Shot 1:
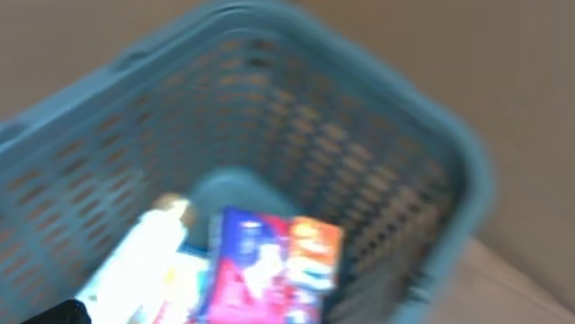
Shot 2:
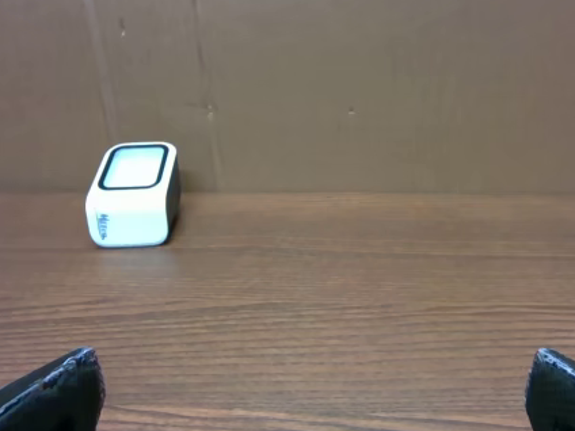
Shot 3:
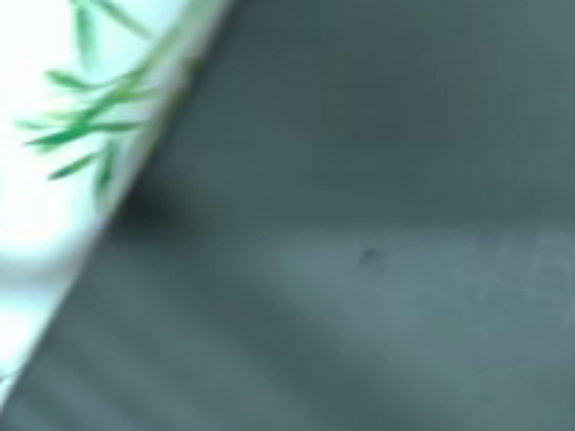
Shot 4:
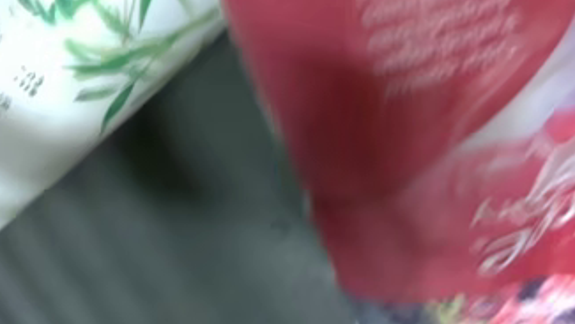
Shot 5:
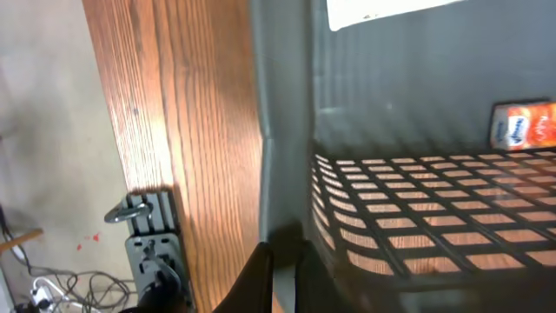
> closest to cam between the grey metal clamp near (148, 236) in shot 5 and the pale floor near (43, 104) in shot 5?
The grey metal clamp
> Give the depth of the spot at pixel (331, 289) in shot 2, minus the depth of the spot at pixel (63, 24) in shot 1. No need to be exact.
-0.11 metres
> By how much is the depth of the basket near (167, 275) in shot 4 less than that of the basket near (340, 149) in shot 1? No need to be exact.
0.30 metres
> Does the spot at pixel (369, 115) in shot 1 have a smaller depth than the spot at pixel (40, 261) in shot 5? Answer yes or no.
Yes
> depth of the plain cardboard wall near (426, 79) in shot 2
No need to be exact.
0.56 metres
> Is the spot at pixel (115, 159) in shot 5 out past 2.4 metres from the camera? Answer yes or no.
No
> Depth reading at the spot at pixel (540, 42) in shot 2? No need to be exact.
0.52 metres
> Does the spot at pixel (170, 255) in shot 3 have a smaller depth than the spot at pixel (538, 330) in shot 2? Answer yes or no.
Yes
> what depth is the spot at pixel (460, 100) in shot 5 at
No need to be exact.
0.36 metres
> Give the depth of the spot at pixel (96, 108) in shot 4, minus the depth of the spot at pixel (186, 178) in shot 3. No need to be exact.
-0.07 metres
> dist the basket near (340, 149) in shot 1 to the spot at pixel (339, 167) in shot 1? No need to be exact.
0.03 metres
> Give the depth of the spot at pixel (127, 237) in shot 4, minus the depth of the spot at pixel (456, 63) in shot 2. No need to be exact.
-0.35 metres
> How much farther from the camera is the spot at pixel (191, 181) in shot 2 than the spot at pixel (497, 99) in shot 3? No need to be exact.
0.46 metres
